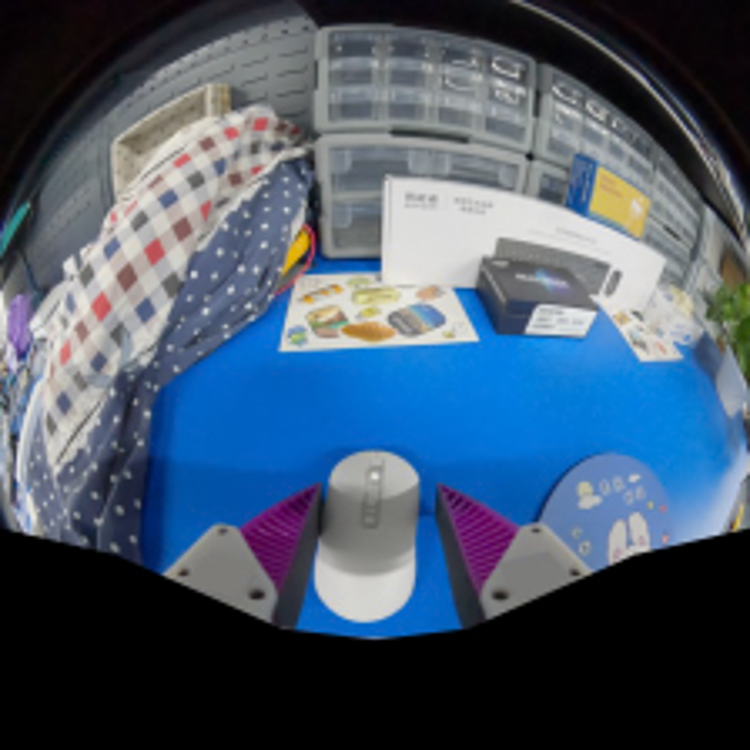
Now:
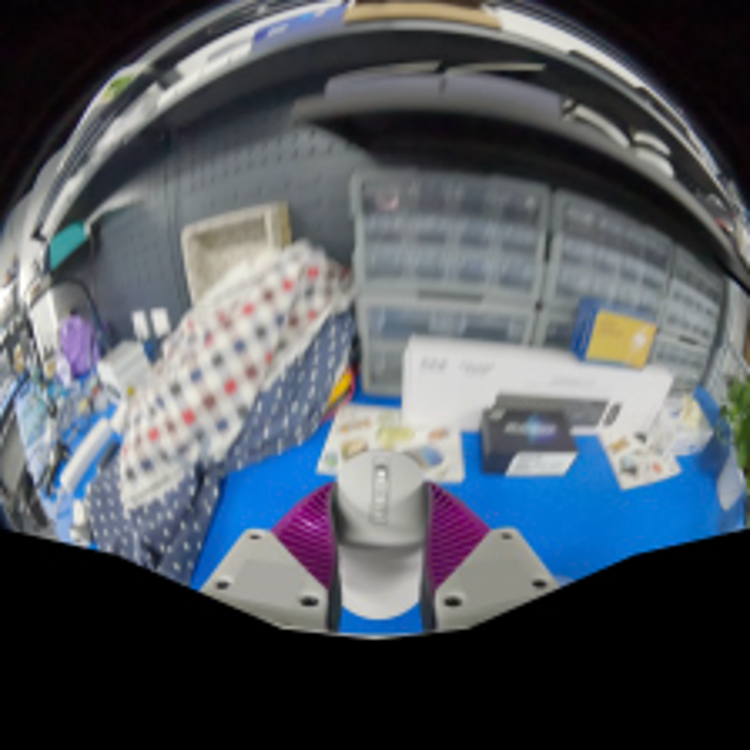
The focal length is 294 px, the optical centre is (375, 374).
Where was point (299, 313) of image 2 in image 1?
[242, 170]
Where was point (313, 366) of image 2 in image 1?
[263, 216]
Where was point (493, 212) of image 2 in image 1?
[478, 64]
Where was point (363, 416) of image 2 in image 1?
[329, 283]
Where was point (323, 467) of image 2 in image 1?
[287, 346]
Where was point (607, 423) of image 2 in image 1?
[607, 293]
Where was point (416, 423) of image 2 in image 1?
[401, 282]
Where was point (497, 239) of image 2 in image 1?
[483, 86]
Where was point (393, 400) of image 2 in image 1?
[365, 262]
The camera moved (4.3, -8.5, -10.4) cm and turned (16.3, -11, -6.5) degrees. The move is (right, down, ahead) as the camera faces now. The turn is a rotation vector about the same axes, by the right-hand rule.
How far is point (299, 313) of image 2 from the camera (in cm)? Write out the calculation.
In image 1: (242, 170)
Lens distortion: too large to triangulate
Estimated depth ≈ 47.6 cm
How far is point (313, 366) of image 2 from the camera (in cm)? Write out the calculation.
In image 1: (263, 216)
Lens distortion: too large to triangulate
Estimated depth ≈ 43.2 cm
